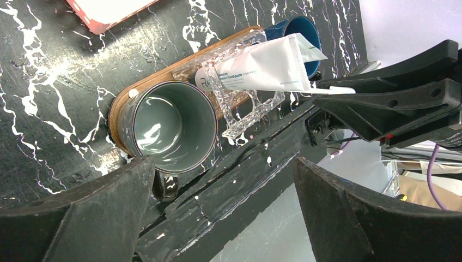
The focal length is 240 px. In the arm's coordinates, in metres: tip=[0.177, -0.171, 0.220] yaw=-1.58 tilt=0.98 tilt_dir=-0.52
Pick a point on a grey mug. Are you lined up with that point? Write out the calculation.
Grey mug: pixel (167, 125)
Going straight down, the gripper lands at: (140, 139)
Gap right in the picture ≈ 0.035 m
Gap up in the picture ≈ 0.016 m
Picture right, in the arm's axes = (cos(yaw), sin(yaw)) = (cos(-1.58), sin(-1.58)) = (-0.009, -1.000)
Picture up, in the arm's axes = (-sin(yaw), cos(yaw)) = (1.000, -0.009)
Move = gap right × picture right + gap up × picture up = 0.035 × (-0.009, -1.000) + 0.016 × (1.000, -0.009) = (0.016, -0.035) m
Target = tip + move = (0.177, -0.171) + (0.016, -0.035) = (0.193, -0.206) m
Length of the move = √(0.016² + (-0.035)²) = 0.038 m
Lined up (within 0.02 m)? 0.038 ≥ 0.02, so no
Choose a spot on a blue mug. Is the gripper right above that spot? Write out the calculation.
Blue mug: pixel (297, 24)
Going straight down, the gripper lands at: (140, 139)
Gap right in the picture ≈ 0.207 m
Gap up in the picture ≈ 0.163 m
Picture right, in the arm's axes = (cos(yaw), sin(yaw)) = (cos(-1.58), sin(-1.58)) = (-0.009, -1.000)
Picture up, in the arm's axes = (-sin(yaw), cos(yaw)) = (1.000, -0.009)
Move = gap right × picture right + gap up × picture up = 0.207 × (-0.009, -1.000) + 0.163 × (1.000, -0.009) = (0.161, -0.208) m
Target = tip + move = (0.177, -0.171) + (0.161, -0.208) = (0.338, -0.379) m
Length of the move = √(0.161² + (-0.208)²) = 0.263 m
Lined up (within 0.02 m)? 0.263 ≥ 0.02, so no
